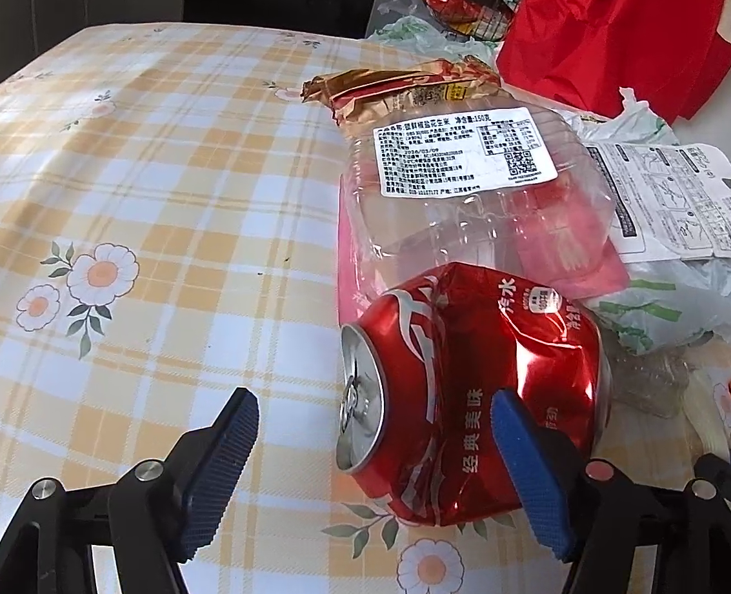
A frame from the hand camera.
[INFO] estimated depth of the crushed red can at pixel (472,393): 5.1 inches
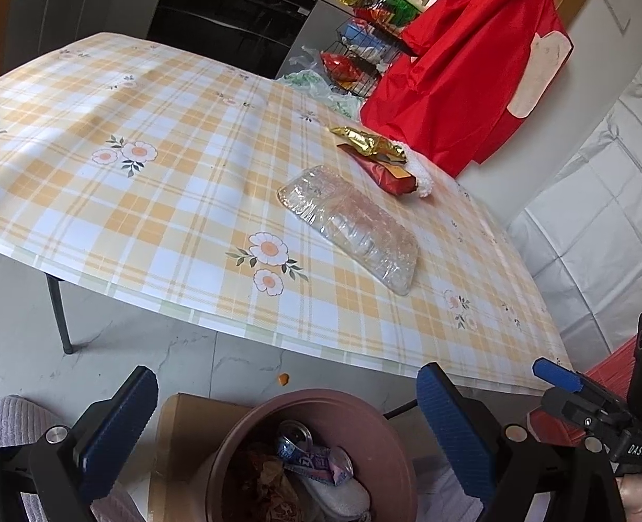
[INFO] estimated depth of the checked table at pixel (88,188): 8.6 inches
